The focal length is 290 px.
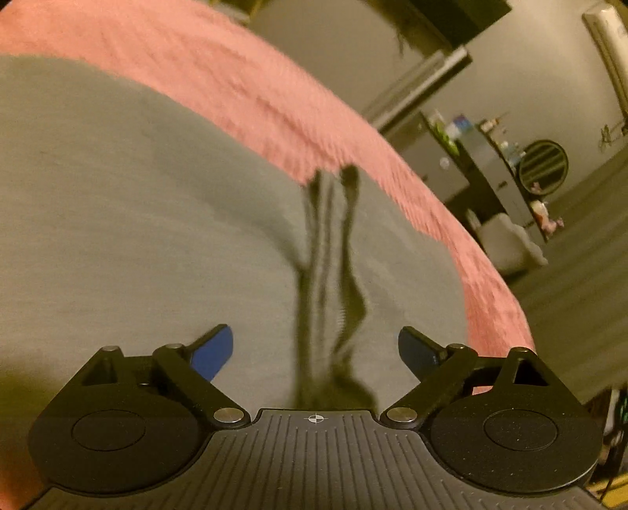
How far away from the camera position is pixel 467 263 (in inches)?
18.87

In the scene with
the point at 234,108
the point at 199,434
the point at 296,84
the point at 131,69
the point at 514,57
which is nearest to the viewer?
the point at 199,434

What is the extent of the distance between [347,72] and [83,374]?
1.855 m

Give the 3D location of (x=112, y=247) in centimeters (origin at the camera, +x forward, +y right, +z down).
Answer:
(12.1, -10.1, -0.8)

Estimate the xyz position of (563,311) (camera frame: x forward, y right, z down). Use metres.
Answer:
(1.156, 1.350, 0.268)

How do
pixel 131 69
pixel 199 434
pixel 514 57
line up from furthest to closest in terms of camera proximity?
pixel 514 57 > pixel 131 69 > pixel 199 434

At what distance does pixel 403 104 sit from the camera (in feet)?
4.412

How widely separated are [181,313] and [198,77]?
21.8cm

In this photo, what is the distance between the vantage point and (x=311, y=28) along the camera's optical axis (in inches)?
51.12

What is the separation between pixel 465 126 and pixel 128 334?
1850 millimetres

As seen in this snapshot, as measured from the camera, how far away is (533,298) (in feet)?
4.441

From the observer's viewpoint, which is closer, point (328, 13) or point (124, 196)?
point (124, 196)

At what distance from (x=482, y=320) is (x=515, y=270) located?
131.7cm

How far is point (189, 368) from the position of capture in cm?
7.9

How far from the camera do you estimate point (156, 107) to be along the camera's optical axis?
6.23 inches

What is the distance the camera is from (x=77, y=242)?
0.106 meters

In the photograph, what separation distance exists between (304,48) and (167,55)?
1597 millimetres

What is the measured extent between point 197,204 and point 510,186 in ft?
5.514

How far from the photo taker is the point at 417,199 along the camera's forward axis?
16.99 inches

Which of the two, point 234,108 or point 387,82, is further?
point 387,82

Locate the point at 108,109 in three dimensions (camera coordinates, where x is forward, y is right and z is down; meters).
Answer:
(0.135, -0.134, -0.099)

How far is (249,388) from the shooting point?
141 millimetres

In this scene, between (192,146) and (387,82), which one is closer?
(192,146)
